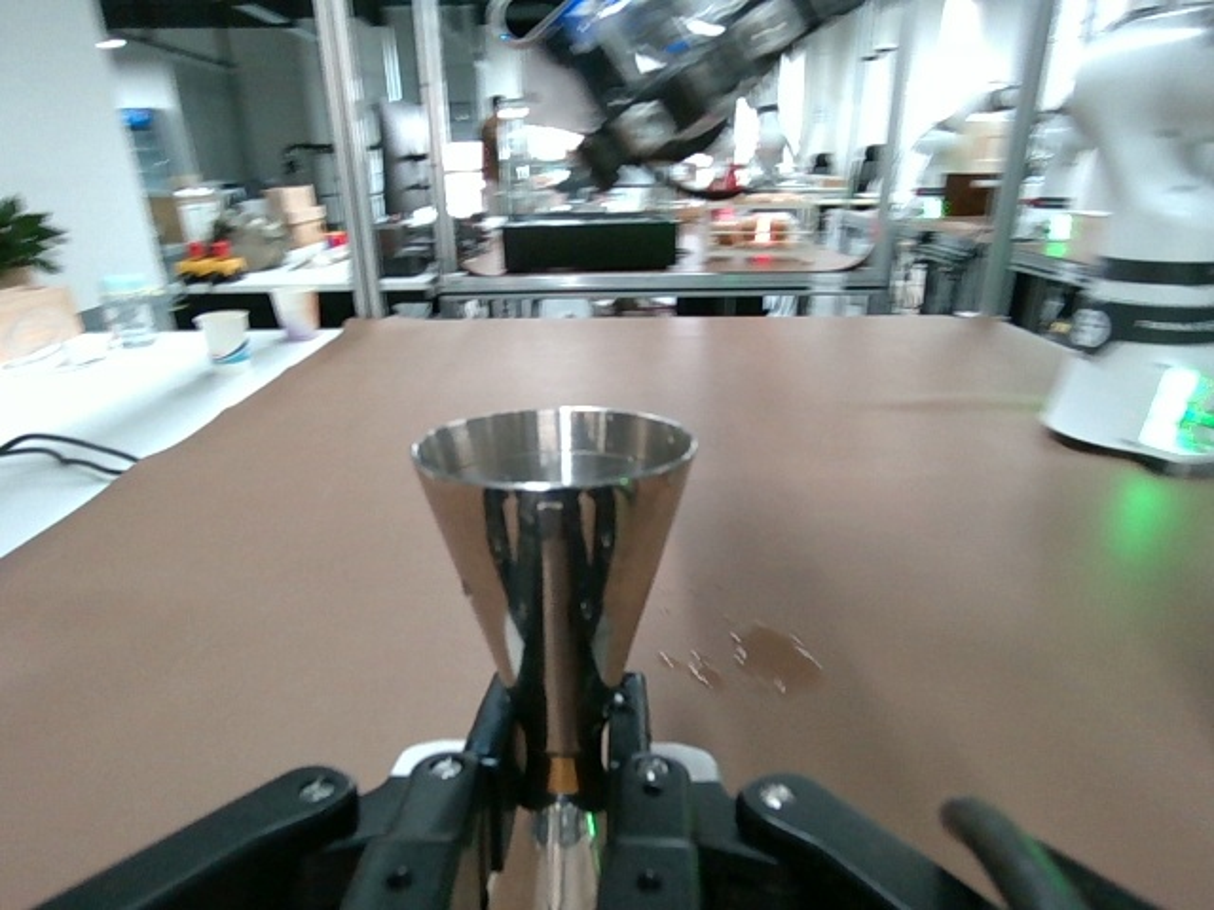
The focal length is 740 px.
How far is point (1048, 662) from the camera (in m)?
0.433
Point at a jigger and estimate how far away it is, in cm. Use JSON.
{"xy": [554, 503], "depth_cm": 9.9}
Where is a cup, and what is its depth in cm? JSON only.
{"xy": [224, 327], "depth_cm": 108.1}
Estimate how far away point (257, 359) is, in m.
1.169
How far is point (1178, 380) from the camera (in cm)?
67.8
